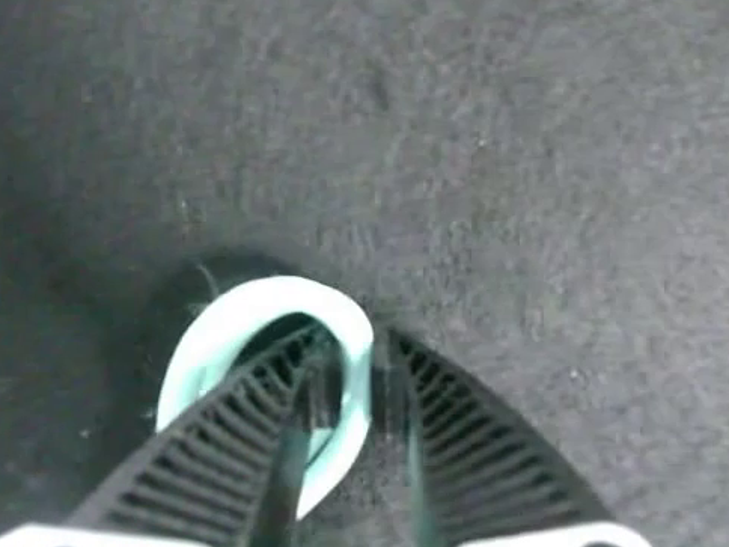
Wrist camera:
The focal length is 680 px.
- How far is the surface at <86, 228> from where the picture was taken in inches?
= 5.6
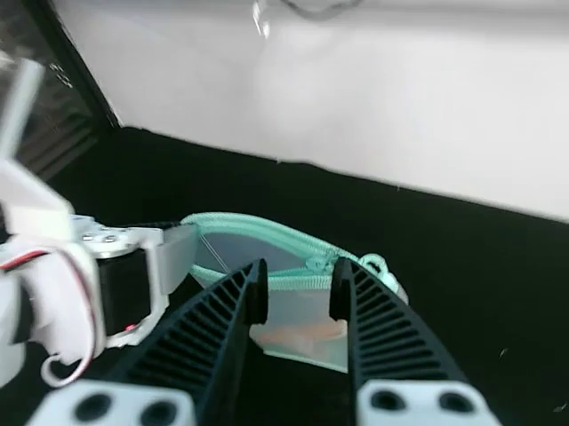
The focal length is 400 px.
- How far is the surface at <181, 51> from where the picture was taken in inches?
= 20.2
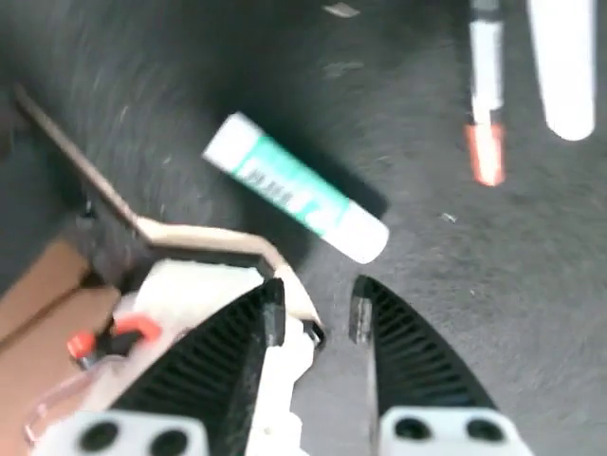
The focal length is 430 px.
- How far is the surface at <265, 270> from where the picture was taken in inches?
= 8.7
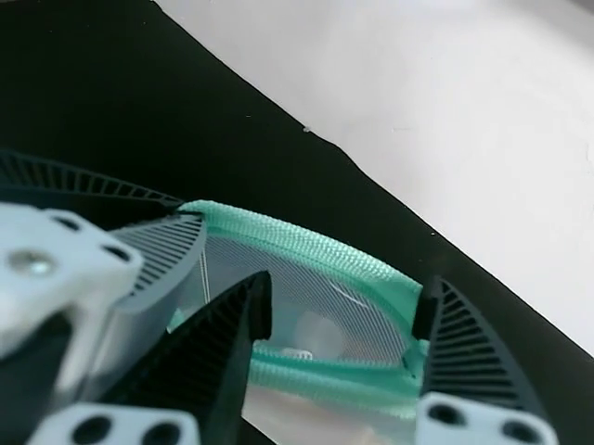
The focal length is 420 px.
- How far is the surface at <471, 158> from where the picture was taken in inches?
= 10.5
